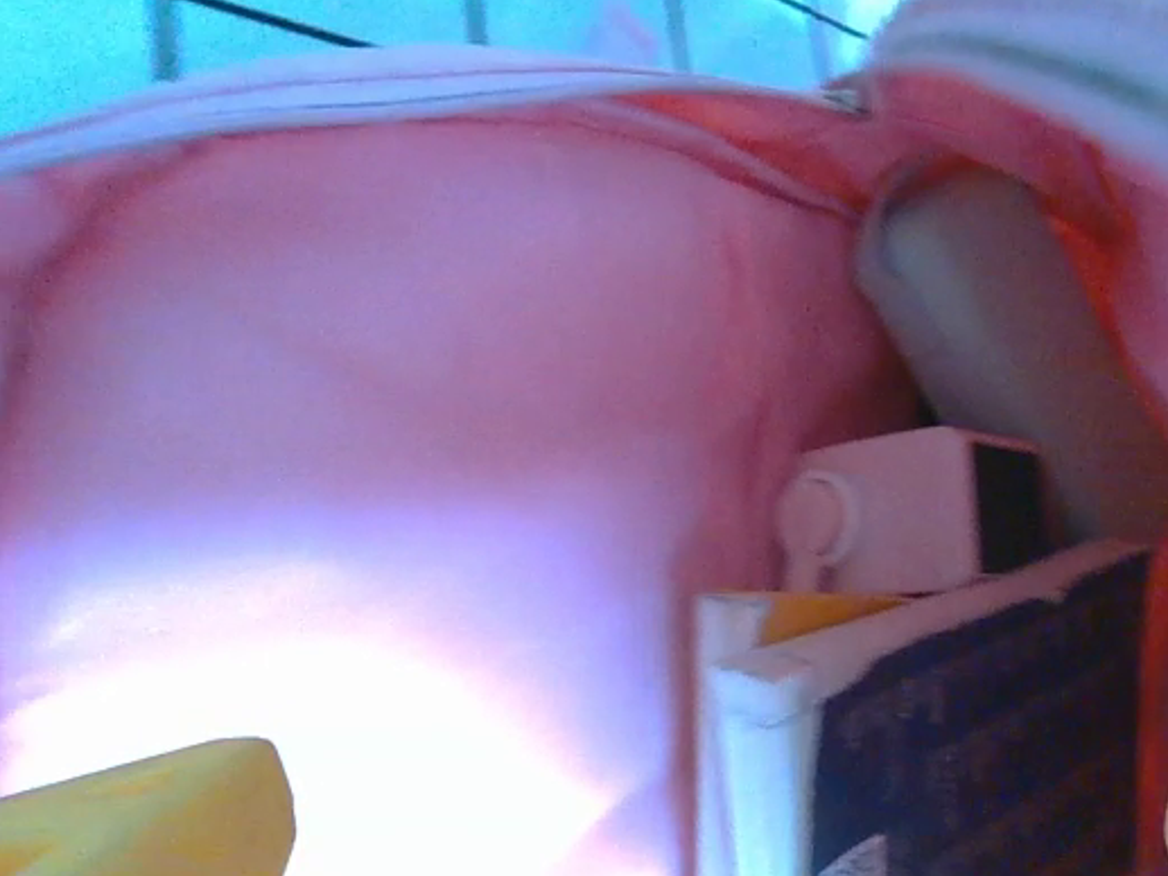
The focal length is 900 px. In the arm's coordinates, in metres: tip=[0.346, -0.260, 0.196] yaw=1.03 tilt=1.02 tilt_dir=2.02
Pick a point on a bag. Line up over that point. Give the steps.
Bag: at (421, 364)
Where the gripper would land: (234, 773)
Offset right in the picture ≈ 0.032 m
Offset up in the picture ≈ 0.120 m
Picture right, in the arm's axes = (cos(yaw), sin(yaw)) = (cos(1.03), sin(1.03)) = (0.515, 0.857)
Picture up, in the arm's axes = (-sin(yaw), cos(yaw)) = (-0.857, 0.515)
Move = offset right × picture right + offset up × picture up = 0.032 × (0.515, 0.857) + 0.120 × (-0.857, 0.515) = (-0.086, 0.089) m
New position = tip + move = (0.346, -0.260) + (-0.086, 0.089) = (0.260, -0.171) m
Length of the move = √((-0.086)² + 0.089²) = 0.124 m
Already lined up (within 0.02 m)? 0.124 ≥ 0.02, so no
